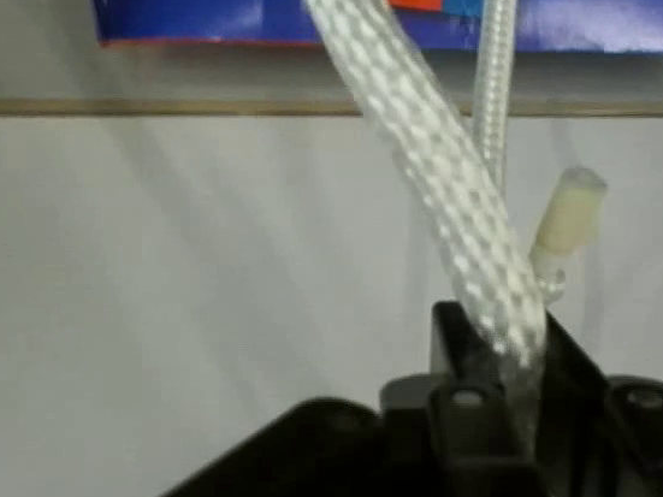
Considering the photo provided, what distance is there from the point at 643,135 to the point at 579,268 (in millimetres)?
75

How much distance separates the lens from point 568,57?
0.378 m

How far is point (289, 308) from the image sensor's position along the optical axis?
0.978ft

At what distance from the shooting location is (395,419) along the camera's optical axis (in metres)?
0.132

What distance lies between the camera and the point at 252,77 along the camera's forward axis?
365 millimetres

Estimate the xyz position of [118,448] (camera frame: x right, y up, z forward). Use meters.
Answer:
(-0.064, -0.060, 0.266)

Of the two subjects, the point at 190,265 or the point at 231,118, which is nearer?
the point at 190,265

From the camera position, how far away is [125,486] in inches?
10.20

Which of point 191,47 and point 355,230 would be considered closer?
point 355,230

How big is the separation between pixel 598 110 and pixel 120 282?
0.666ft

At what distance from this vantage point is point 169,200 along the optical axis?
1.065 feet

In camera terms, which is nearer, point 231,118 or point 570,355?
point 570,355

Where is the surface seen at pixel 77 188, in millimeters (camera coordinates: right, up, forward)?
(-94, 22, 327)

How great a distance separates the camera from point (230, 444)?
26.9 cm

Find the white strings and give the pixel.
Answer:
[392, 54]

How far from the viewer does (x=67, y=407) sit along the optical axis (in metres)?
0.274

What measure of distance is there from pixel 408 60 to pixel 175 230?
186 mm

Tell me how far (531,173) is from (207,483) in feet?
0.842
